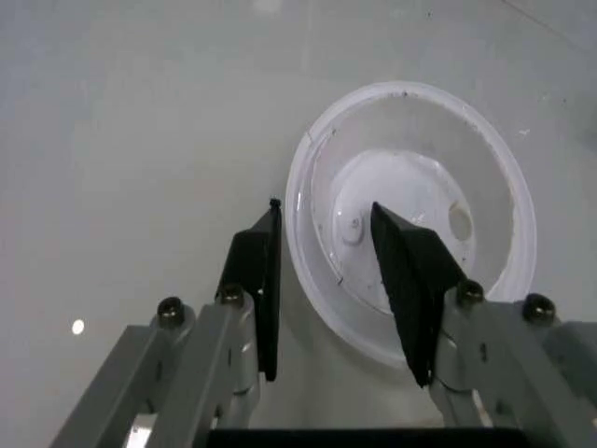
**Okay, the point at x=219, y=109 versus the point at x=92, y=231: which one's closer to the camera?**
the point at x=92, y=231

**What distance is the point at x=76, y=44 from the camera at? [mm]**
about 191 millimetres

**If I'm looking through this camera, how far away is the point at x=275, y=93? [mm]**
about 178 millimetres

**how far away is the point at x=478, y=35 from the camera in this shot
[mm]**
about 218 millimetres

